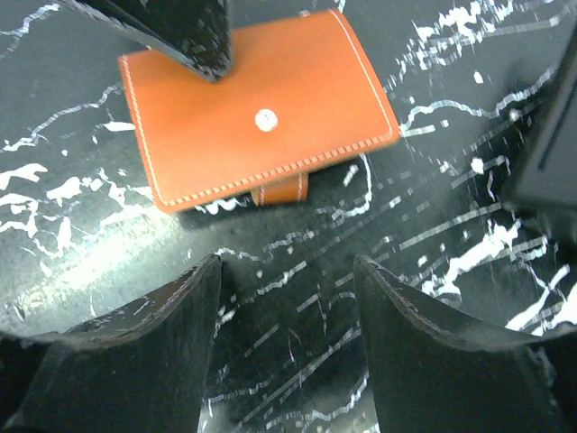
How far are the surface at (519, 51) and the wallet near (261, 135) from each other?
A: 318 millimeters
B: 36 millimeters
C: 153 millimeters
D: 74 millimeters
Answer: C
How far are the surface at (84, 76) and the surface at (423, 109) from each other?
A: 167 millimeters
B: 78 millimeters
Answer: A
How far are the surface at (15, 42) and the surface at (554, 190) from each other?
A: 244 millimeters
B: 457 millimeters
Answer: A
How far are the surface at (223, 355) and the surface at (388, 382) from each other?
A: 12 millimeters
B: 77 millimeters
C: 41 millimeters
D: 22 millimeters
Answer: B
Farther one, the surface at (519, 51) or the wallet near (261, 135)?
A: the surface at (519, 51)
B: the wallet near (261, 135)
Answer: A
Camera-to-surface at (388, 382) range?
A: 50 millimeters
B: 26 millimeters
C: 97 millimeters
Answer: C
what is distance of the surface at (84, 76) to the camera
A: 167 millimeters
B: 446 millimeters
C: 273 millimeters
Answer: A
